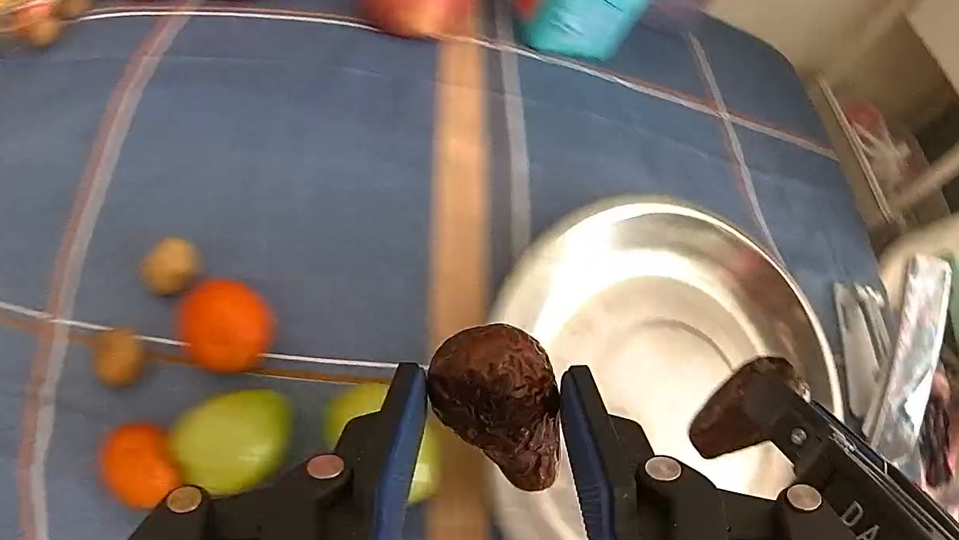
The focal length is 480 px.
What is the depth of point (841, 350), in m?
0.29
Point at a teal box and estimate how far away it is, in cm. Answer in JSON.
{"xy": [586, 5], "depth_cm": 28.9}
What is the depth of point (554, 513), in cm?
19.1
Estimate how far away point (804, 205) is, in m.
0.35
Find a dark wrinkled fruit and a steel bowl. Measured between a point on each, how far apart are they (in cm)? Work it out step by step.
Dark wrinkled fruit: pixel (500, 416), depth ≈ 11.1 cm
Steel bowl: pixel (675, 248), depth ≈ 26.2 cm
Difference across the image ≈ 11.3 cm
Depth difference = 26.2 - 11.1 = 15.1 cm
Total distance = sqrt(difference across the image^2 + depth difference^2) = sqrt(11.3^2 + 15.1^2) = 18.9 cm
